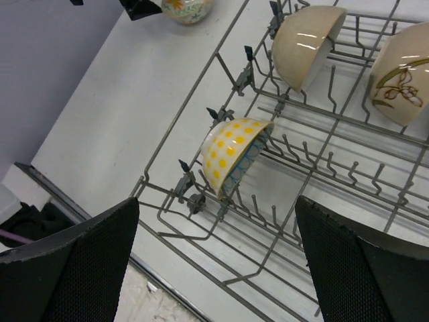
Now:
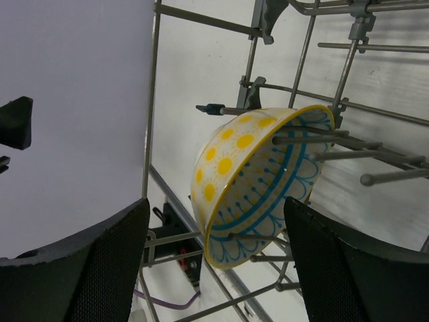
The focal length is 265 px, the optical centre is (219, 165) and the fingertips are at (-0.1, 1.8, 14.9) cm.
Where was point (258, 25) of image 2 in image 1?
[239, 85]
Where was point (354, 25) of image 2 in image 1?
[277, 104]
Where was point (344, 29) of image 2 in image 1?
[270, 105]
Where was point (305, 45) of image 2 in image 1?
[251, 105]
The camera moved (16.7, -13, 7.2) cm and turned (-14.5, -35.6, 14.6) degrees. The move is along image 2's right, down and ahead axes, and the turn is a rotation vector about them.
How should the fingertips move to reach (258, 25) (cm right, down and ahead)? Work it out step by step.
In image 1: (239, 85)
Lens distortion: small
With the camera's turn undone = (239, 85) rotated by (14.5, 35.6, -14.6) degrees = (412, -66)
Shift in x = 412 - 258 = 154 px
Pixels from centre = 412 - 219 = 193 px
Depth = (focal length * move right - pixels from centre * move ahead) / shift = (265 * 16.7 - 193 * 7.2) / 154 = (4425.5 - 1389.6) / 154 = 3035.9 / 154 = 19.7 cm
Right of the camera = (x - centre x) * depth / focal length = (258 - 219) * 19.7 / 265 = 2.9 cm
Down from the camera = (y - centre y) * depth / focal length = (25 - 165) * 19.7 / 265 = -10.4 cm
Offset = (right, down, depth) - fingertips = (2.9, -10.4, 19.7) - (-0.1, 1.8, 14.9) = (3.0, -12.2, 4.8) cm
Between the fingers? no
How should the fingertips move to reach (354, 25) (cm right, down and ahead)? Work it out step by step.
In image 1: (277, 104)
Lens distortion: small
With the camera's turn undone = (277, 104) rotated by (14.5, 35.6, -14.6) degrees = (493, -75)
Shift in x = 493 - 354 = 139 px
Pixels from centre = 493 - 219 = 274 px
Depth = (focal length * move right - pixels from centre * move ahead) / shift = (265 * 16.7 - 274 * 7.2) / 139 = (4425.5 - 1972.8) / 139 = 2452.7 / 139 = 17.6 cm
Right of the camera: about 9.0 cm
Down from the camera: about -9.4 cm
Offset = (right, down, depth) - fingertips = (9.0, -9.4, 17.6) - (-0.1, 1.8, 14.9) = (9.1, -11.2, 2.7) cm
Between the fingers? no
